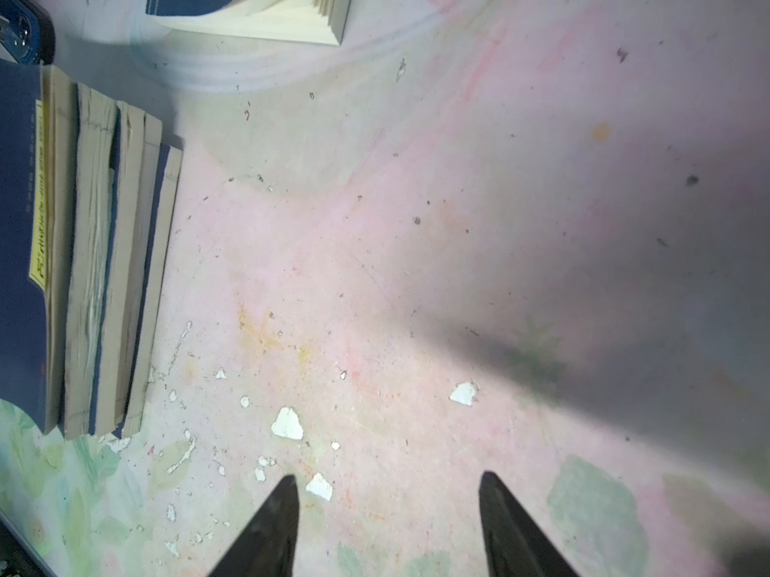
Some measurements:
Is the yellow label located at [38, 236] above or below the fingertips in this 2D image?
above
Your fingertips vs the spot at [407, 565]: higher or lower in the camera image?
higher
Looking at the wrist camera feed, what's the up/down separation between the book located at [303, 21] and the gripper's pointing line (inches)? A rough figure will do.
up: 5
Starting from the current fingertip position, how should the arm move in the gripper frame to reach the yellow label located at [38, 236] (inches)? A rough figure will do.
left: 7, up: 2 and forward: 4
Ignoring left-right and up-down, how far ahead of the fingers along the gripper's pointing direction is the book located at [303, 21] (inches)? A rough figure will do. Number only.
5
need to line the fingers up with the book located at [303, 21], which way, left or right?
left
